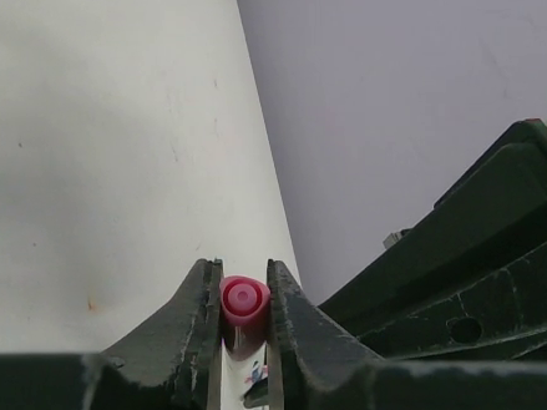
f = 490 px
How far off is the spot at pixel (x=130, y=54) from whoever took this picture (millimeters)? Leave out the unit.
311
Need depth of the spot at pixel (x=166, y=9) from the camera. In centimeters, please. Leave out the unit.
39.1
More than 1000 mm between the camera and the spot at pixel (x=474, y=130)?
No.
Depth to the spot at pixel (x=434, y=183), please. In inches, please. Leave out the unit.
24.3
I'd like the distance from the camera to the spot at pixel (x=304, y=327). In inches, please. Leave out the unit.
3.6
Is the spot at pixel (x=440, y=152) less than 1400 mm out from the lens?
Yes.
